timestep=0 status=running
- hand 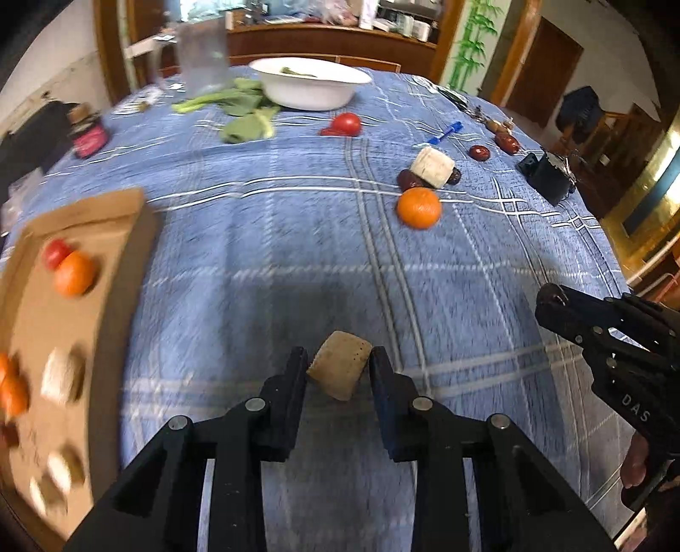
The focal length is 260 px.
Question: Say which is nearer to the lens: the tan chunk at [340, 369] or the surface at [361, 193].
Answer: tan chunk at [340, 369]

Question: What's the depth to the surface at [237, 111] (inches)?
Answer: 10.1

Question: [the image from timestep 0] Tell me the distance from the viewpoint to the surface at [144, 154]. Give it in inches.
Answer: 8.4

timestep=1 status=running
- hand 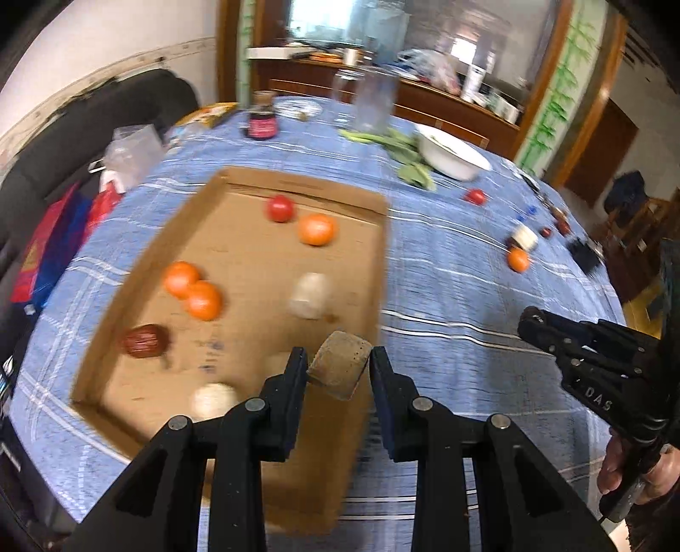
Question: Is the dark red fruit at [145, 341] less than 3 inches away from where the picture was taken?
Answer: No

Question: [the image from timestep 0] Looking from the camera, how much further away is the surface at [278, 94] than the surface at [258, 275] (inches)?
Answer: 3.4

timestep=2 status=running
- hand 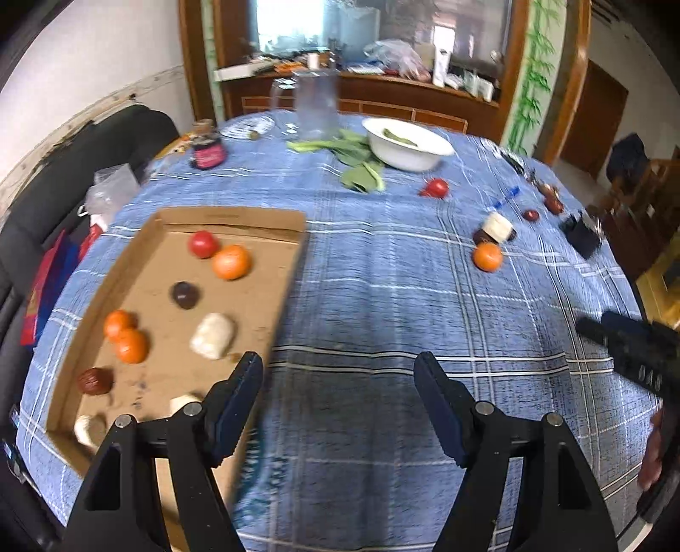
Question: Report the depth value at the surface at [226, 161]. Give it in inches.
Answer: 16.0

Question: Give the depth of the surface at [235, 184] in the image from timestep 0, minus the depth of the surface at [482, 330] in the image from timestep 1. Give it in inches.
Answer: -1.7

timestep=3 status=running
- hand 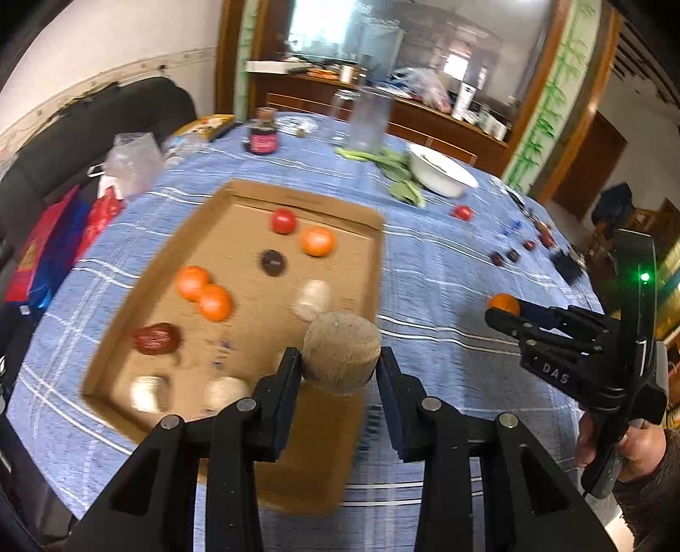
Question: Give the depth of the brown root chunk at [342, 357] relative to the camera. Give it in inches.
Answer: 4.0

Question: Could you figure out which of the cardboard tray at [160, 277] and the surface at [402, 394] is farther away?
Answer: cardboard tray at [160, 277]

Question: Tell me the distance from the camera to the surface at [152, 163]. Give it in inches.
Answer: 22.7

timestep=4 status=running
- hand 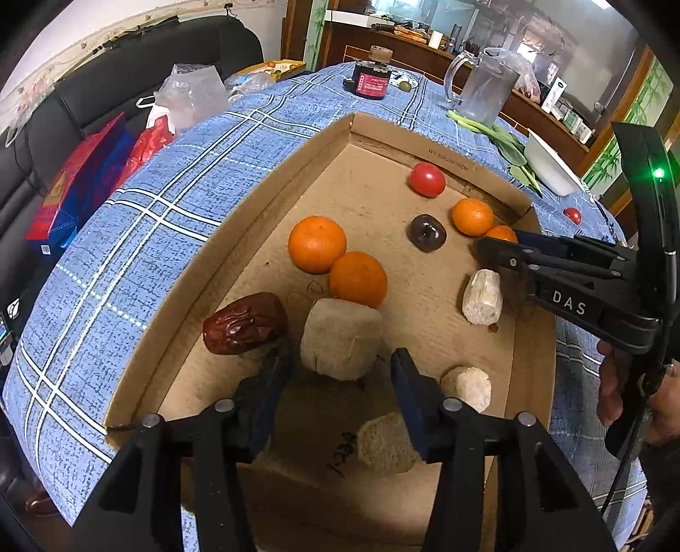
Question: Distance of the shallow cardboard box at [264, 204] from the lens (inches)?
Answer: 5.9

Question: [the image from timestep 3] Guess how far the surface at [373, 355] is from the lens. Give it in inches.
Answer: 4.1

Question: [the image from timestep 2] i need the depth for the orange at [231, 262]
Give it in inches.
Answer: 8.8

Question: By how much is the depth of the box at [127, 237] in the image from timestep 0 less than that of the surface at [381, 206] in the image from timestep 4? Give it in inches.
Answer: 3.1

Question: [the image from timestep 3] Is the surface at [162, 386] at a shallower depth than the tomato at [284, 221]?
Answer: Yes

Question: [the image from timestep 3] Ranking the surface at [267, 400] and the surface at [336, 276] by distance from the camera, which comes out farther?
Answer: surface at [336, 276]

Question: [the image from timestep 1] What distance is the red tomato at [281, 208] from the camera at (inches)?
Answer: 10.2

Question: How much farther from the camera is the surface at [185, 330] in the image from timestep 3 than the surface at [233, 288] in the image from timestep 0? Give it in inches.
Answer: 2.1

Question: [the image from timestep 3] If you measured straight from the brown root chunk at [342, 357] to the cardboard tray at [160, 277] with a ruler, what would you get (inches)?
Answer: 8.2

